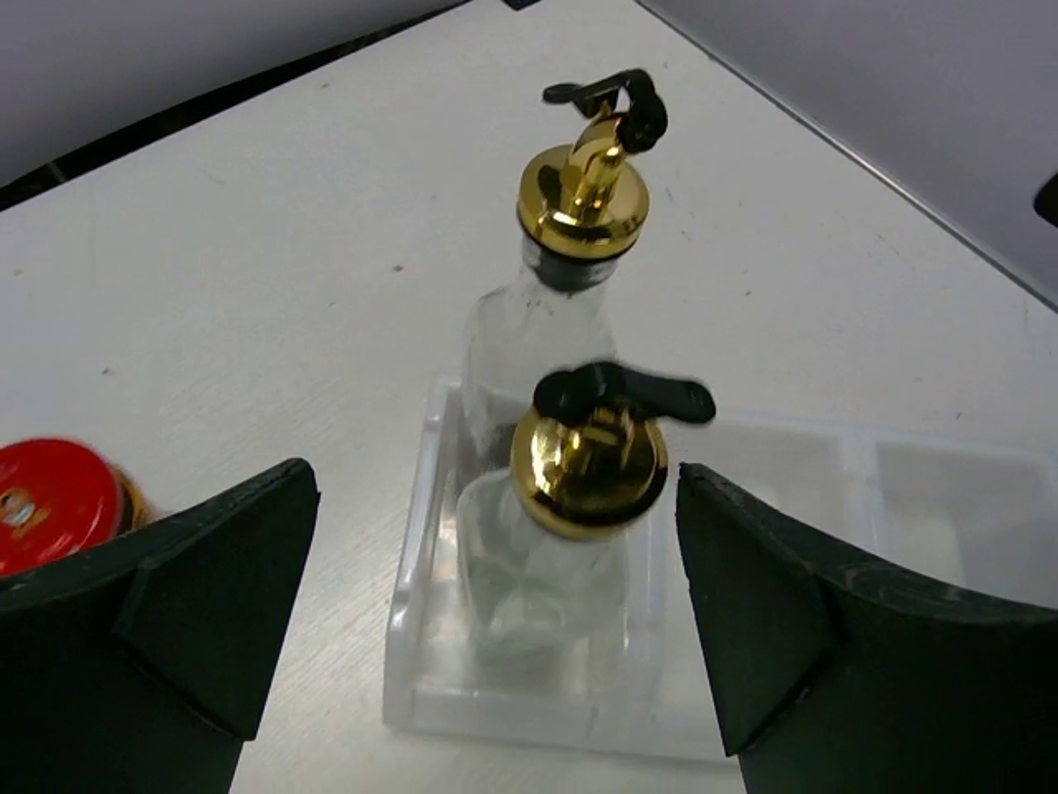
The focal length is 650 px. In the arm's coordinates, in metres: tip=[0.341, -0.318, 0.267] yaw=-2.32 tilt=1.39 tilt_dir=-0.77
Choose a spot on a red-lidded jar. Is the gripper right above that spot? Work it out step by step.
Red-lidded jar: at (50, 497)
Where the gripper would land: (493, 476)
Error right in the image ≈ -0.169 m
Error up in the image ≈ 0.030 m (measured parallel to the ground, though from here the point appears below the landing spot)
Image right, in the arm's axes = (cos(yaw), sin(yaw)) = (cos(-2.32), sin(-2.32)) = (-0.681, -0.732)
Image up, in the arm's axes = (-sin(yaw), cos(yaw)) = (0.732, -0.681)
Move = error right × image right + error up × image up = -0.169 × (-0.681, -0.732) + 0.030 × (0.732, -0.681) = (0.137, 0.103) m
Goal = tip + move = (0.341, -0.318) + (0.137, 0.103) = (0.478, -0.215) m
Distance to move = √(0.137² + 0.103²) = 0.171 m
Lined up (within 0.02 m)? 0.171 ≥ 0.02, so no
